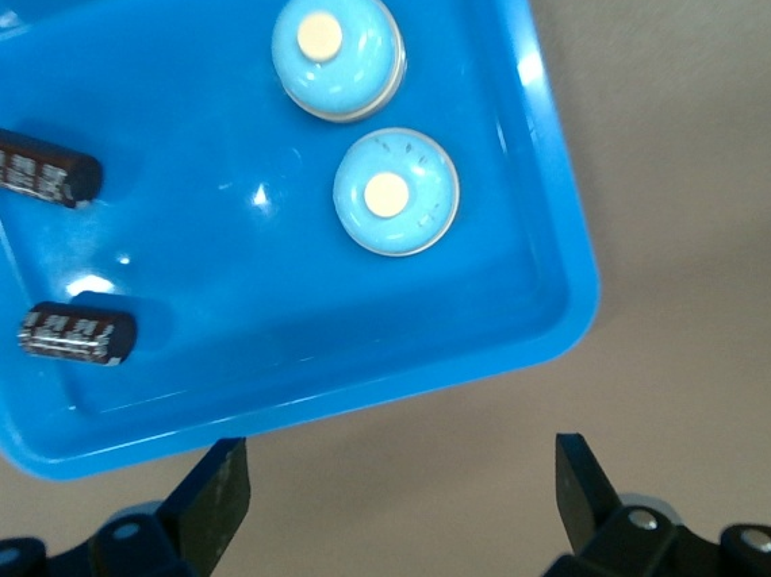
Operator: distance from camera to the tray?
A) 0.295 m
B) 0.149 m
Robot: A)
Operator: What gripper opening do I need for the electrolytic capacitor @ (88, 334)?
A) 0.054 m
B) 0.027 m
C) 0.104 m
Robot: B)
